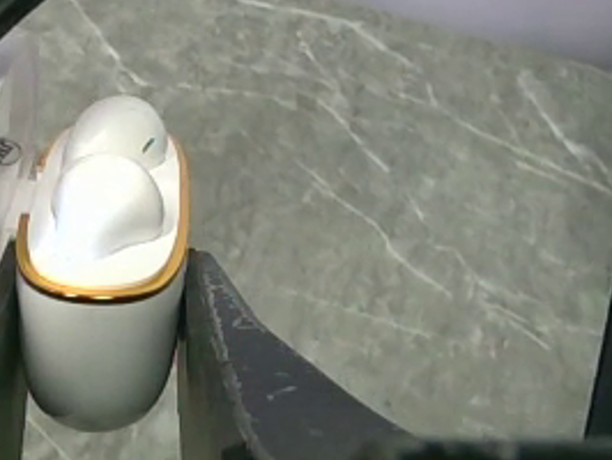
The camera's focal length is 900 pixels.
i need the depth for the white earbud at pixel <106, 210>
(Unit: meters) Just the number. 0.114
For this image, is the charging case at pixel <97, 348> less than 0.06 m away from the camera? Answer yes or no. no
Who is nearer to the camera, the surface at <10, 19> or the surface at <95, 72>? surface at <10, 19>
distance camera the surface at <10, 378>
(Unit: meters) Just the number. 0.116
What's the camera's distance to the surface at <406, 178>? (Unit: meters) Just the number. 0.579
what depth is the surface at <371, 205> at
(Unit: meters) Just the number. 0.555
